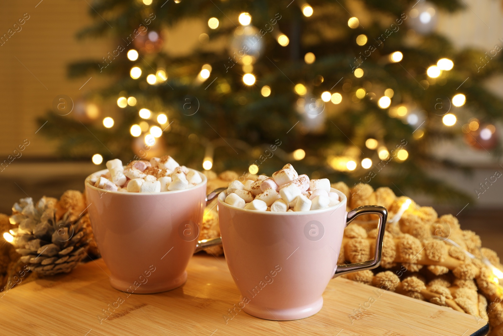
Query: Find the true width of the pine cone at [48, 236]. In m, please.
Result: About 0.058 metres
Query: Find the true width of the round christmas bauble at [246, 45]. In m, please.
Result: About 0.059 metres
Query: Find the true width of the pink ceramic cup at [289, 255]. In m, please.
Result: About 0.078 metres
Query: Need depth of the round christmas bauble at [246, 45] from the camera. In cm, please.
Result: About 100.0 centimetres
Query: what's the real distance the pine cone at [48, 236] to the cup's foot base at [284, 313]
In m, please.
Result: About 0.215 metres
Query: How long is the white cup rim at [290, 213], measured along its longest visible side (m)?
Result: About 0.095 metres
